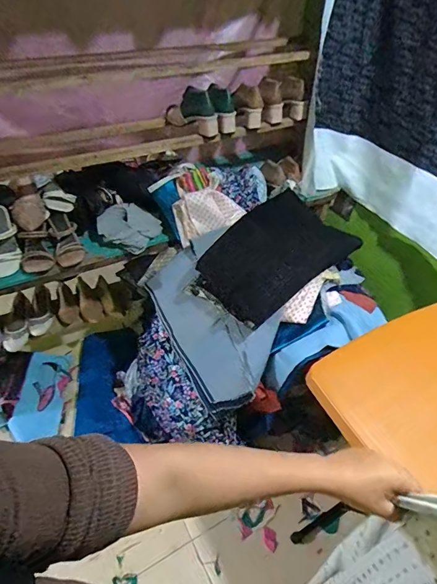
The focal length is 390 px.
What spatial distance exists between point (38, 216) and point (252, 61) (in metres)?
0.912

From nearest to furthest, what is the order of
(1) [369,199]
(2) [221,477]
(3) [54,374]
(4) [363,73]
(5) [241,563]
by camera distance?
1. (2) [221,477]
2. (5) [241,563]
3. (4) [363,73]
4. (1) [369,199]
5. (3) [54,374]

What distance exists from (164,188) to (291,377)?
0.661 metres

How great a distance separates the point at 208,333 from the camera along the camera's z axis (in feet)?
3.731

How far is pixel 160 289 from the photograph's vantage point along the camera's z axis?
124.1cm

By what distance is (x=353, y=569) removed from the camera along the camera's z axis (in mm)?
548

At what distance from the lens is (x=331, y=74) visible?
1.218 metres

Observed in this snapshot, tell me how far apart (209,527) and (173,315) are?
0.650 metres

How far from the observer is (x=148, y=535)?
3.764 ft

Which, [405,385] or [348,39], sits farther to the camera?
[348,39]

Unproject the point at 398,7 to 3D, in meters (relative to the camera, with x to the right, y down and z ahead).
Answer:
(0.513, -0.809, 1.108)

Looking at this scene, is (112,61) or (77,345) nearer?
(112,61)

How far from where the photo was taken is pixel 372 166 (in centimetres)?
134.4

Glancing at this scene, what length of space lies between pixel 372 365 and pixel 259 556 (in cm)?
75.0

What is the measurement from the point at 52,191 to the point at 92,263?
0.278 metres

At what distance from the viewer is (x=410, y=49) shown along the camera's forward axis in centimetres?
112.9

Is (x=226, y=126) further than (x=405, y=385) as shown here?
Yes

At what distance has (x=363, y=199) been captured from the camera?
55.44 inches

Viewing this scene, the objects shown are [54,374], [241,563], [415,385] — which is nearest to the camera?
[415,385]

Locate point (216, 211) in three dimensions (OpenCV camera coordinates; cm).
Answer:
(-0.7, -24.6, 119.1)

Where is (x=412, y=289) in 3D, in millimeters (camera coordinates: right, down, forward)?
(747, -11, 1497)

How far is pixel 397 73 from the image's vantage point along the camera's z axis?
3.875 ft

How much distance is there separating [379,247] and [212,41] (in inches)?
37.53
